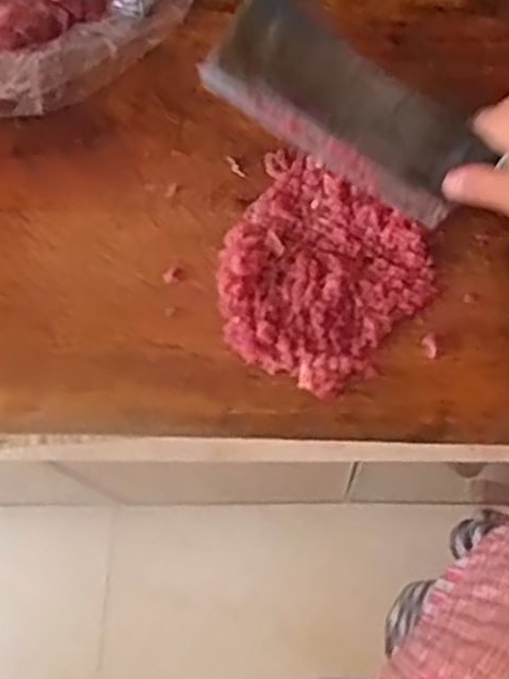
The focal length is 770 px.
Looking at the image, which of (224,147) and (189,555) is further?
(189,555)

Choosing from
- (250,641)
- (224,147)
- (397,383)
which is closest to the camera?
(397,383)

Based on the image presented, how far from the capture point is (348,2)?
0.586 m

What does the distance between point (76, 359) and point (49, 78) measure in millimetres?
206

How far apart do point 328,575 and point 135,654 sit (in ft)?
1.039

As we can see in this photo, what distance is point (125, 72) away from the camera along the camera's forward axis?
57.3 centimetres

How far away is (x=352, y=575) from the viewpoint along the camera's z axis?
49.13 inches

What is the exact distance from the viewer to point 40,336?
20.71 inches

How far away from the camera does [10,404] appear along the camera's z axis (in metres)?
0.512

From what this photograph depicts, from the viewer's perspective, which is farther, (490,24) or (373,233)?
(490,24)

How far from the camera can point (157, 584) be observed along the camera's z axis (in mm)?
1283

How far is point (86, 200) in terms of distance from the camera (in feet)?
1.809

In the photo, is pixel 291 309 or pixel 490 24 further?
pixel 490 24

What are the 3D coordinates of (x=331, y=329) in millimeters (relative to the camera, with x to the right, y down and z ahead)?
(51, -9, 509)

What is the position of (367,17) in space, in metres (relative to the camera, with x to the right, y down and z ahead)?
(0.090, -0.258, 0.584)

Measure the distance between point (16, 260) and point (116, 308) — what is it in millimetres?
80

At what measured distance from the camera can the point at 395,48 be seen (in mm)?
575

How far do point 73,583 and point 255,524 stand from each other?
0.971ft

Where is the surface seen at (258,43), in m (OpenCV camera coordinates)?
(0.002, -0.156, 0.390)

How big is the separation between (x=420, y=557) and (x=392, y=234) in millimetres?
830

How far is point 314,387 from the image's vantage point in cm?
49.6

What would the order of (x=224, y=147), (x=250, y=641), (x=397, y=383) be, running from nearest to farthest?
(x=397, y=383) → (x=224, y=147) → (x=250, y=641)

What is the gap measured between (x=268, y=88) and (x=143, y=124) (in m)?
0.174
